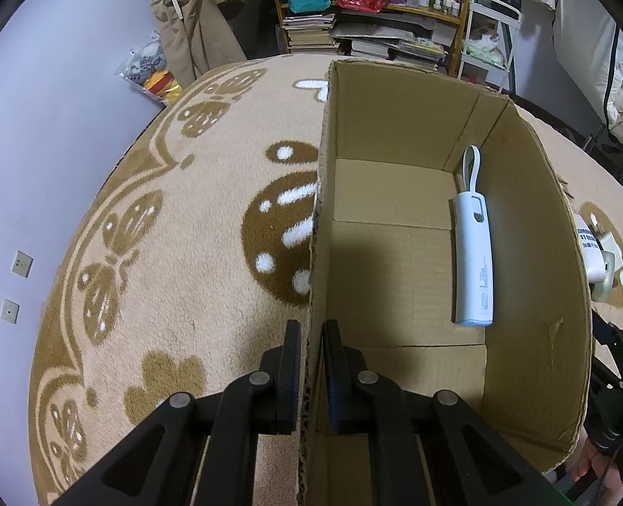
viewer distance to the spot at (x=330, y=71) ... 0.14 meters
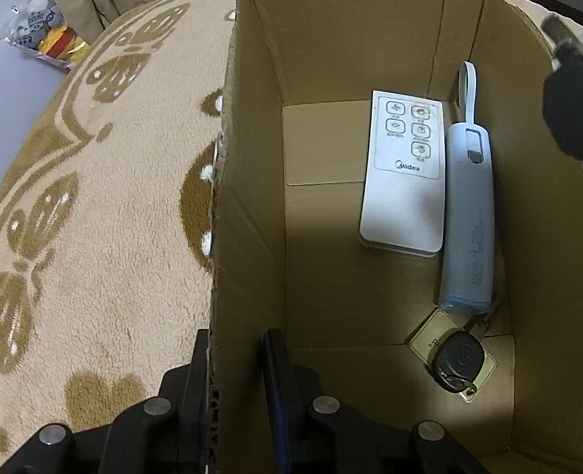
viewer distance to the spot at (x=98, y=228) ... 0.23 meters
